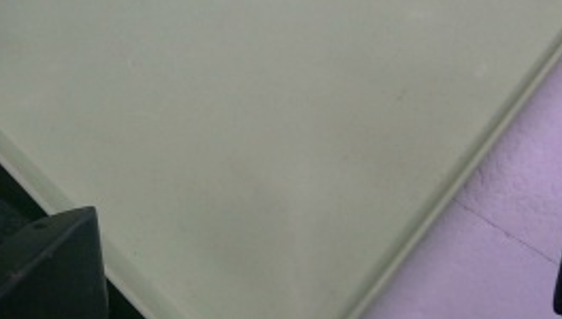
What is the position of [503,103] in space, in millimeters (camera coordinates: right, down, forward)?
(95, -24, 197)

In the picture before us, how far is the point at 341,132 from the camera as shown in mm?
204

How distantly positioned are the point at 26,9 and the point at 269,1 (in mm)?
154

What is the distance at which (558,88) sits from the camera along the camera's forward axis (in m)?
0.199

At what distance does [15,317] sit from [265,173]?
0.142 meters

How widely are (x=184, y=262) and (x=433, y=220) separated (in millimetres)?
99

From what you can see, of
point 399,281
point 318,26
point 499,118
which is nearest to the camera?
point 399,281

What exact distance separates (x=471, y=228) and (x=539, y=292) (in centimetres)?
3.2

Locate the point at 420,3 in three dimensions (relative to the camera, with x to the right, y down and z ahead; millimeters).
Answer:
(69, -77, 235)

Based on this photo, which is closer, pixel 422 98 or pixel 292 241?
pixel 292 241

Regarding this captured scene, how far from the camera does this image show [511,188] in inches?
7.11

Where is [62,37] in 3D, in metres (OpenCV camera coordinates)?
(-0.125, -0.070, 0.272)

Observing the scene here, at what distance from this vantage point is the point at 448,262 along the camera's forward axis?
170 millimetres

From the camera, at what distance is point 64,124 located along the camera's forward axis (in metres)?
0.237

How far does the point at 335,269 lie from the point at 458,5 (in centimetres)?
14.5

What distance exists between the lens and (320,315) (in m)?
0.165

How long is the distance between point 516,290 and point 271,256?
0.297 feet

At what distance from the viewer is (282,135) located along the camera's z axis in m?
0.209

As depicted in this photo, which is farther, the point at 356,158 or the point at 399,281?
the point at 356,158

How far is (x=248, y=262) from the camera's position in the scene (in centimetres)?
18.1

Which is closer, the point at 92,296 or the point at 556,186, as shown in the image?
the point at 92,296

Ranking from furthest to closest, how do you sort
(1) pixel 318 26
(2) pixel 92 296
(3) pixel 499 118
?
1. (1) pixel 318 26
2. (3) pixel 499 118
3. (2) pixel 92 296

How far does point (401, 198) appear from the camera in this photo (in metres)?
0.183
